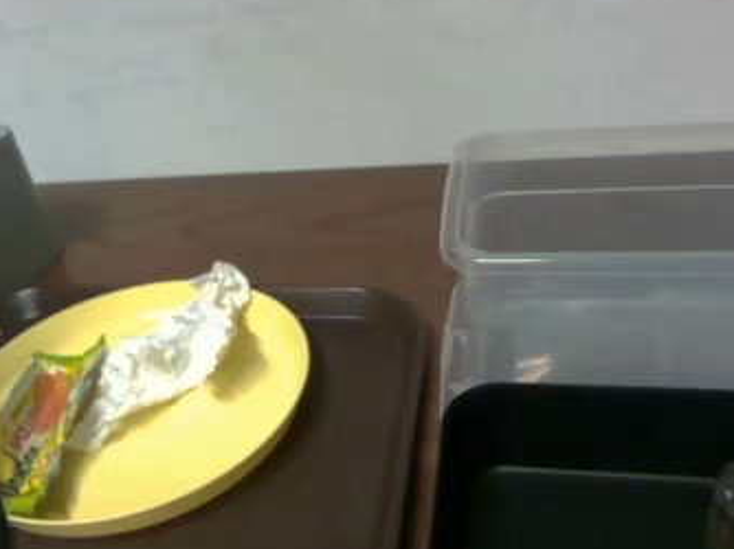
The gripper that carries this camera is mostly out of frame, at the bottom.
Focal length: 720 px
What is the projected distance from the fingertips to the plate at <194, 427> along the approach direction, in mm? 220 millimetres
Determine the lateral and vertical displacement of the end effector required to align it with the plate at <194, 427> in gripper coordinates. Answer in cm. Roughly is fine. 7 centimetres to the left; 15 centimetres down
